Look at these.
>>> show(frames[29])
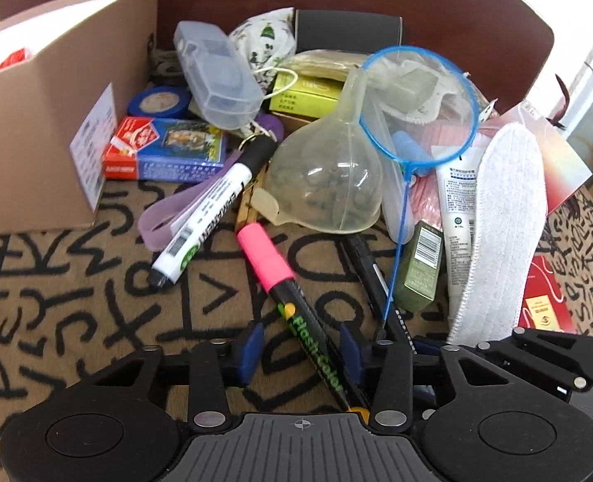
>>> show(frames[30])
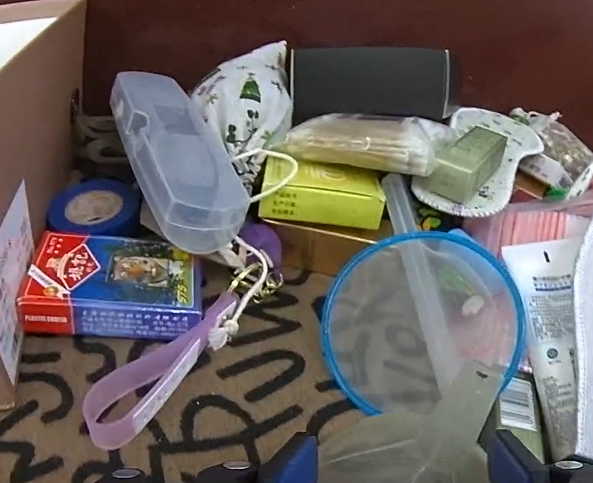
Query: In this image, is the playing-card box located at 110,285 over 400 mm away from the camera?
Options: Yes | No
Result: No
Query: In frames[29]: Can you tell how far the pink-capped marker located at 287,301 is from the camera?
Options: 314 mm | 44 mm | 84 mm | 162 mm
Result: 162 mm
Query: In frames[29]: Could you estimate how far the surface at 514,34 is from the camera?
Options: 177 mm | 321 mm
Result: 321 mm
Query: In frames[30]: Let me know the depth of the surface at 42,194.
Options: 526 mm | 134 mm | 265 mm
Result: 265 mm
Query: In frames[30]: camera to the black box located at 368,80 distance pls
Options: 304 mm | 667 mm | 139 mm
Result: 304 mm
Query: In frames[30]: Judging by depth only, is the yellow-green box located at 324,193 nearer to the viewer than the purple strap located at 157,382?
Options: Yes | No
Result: No
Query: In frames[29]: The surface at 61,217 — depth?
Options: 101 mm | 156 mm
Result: 156 mm
